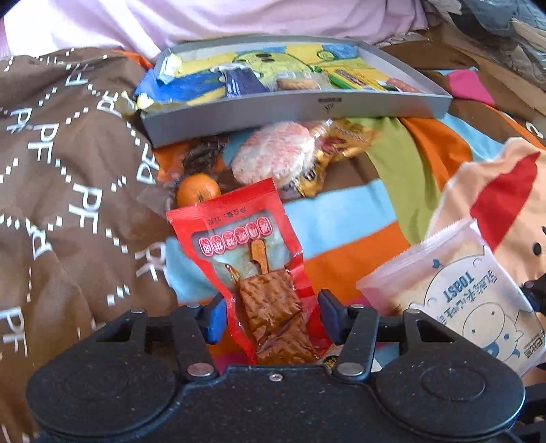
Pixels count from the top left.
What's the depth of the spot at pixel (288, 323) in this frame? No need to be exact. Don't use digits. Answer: Fourteen centimetres.
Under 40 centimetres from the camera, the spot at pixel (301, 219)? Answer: Yes.
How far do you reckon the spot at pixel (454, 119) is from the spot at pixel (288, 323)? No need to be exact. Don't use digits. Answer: Thirty-six centimetres.
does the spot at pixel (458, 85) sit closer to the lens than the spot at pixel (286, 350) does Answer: No.
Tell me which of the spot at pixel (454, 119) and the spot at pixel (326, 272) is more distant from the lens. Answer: The spot at pixel (454, 119).
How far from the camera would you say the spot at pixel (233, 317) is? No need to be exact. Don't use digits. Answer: Fourteen centimetres.
